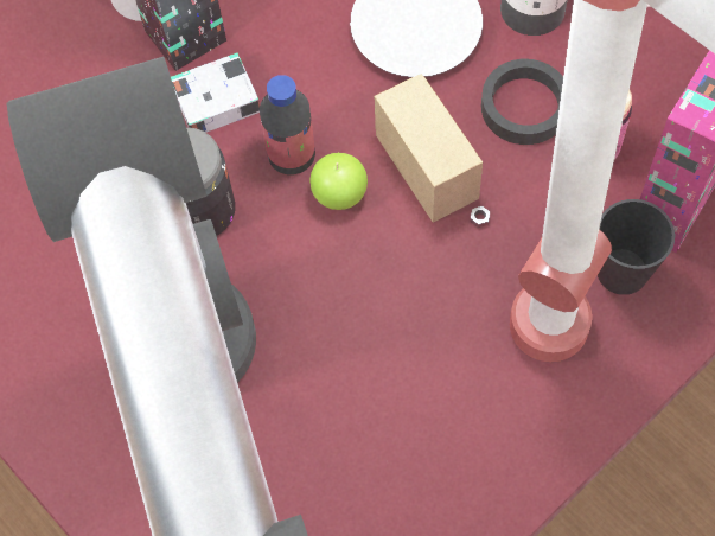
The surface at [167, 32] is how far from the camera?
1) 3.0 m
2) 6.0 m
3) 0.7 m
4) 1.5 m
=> 4
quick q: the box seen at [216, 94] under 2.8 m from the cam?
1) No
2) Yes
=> 2
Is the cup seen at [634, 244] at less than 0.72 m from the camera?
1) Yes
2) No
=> 2
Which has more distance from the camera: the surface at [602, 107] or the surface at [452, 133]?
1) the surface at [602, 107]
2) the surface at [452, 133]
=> 2
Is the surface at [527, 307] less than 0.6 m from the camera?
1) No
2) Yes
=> 1
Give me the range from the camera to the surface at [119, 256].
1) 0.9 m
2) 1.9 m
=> 1
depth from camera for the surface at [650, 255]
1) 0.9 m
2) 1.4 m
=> 2
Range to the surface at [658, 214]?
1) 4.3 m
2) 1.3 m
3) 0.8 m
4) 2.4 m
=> 2
